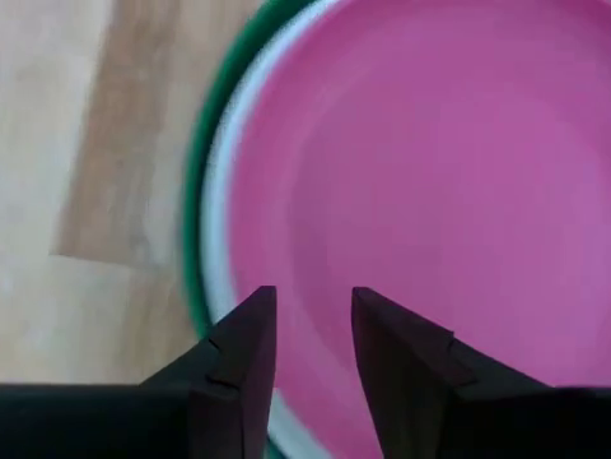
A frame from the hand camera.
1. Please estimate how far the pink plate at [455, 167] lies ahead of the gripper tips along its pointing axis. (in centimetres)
7.7
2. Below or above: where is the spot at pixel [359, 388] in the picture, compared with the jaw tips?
below
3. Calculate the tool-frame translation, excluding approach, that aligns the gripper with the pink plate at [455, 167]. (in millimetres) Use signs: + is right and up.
[+66, +22]
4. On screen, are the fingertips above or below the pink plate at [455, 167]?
below
